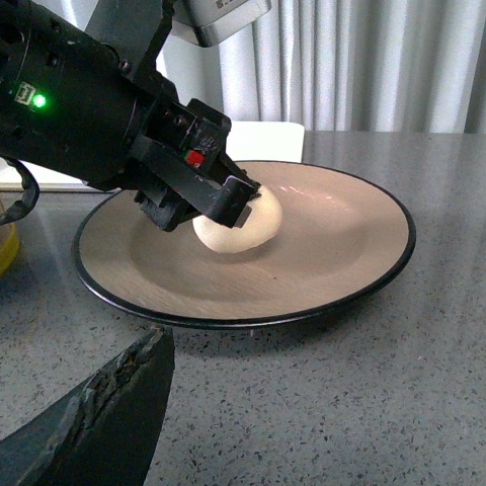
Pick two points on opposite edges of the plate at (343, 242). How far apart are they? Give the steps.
Actual size ≈ 20.9 cm
Edge pixels: (76, 264), (413, 225)
Size in pixels = √((413 - 76)² + (264 - 225)²) = 339 px
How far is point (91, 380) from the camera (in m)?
0.077
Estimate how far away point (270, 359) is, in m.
0.229
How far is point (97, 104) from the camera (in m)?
0.172
